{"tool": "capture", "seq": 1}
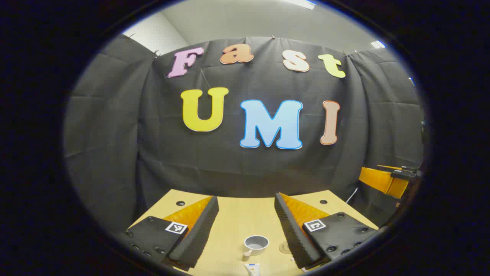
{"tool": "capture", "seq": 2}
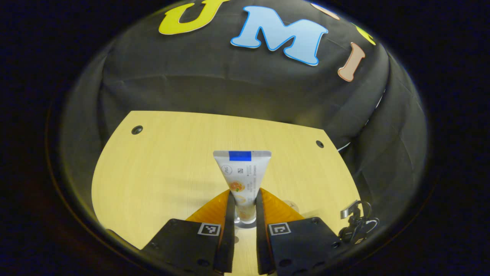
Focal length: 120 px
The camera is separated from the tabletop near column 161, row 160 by 31.4 cm.
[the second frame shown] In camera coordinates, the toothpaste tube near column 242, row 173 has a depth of 9.7 cm.
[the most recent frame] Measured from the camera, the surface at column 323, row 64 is 40.4 cm away.
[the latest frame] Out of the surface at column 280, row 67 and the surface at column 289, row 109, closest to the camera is the surface at column 280, row 67.
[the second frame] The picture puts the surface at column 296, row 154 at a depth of 48.7 cm.
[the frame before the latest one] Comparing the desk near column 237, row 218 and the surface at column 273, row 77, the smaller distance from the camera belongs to the desk near column 237, row 218.
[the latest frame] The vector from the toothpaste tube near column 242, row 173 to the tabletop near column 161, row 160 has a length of 34.7 cm.
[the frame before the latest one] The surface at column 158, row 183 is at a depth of 74.8 cm.
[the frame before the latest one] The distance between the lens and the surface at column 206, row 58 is 75.7 cm.
